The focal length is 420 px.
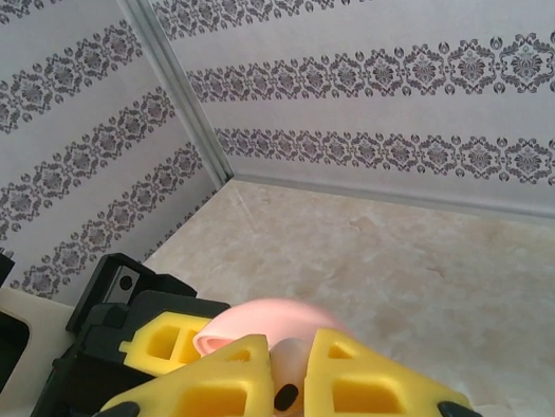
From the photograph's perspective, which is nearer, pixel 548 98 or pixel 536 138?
pixel 548 98

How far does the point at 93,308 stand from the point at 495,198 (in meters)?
0.58

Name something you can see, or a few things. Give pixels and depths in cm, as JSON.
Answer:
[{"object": "pink earbud", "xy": [288, 367], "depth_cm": 8.8}]

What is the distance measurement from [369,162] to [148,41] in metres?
0.48

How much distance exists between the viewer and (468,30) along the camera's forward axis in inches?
18.42

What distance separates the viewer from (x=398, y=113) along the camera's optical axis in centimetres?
60.2

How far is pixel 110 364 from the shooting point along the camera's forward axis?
0.15 metres

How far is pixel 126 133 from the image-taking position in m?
0.80

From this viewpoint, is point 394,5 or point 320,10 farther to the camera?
point 320,10

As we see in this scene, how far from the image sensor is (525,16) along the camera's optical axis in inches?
16.72

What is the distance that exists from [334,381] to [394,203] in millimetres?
626

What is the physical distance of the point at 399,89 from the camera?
0.57 metres

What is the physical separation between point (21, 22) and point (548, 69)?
741 mm

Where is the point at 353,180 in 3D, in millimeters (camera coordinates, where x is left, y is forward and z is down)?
(-138, 749, -51)

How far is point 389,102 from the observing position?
1.958ft

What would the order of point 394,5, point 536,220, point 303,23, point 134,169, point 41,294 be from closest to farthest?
point 394,5
point 536,220
point 303,23
point 41,294
point 134,169

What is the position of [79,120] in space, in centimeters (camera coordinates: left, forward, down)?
(34.9, 73.6, -15.6)

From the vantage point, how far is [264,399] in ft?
0.22
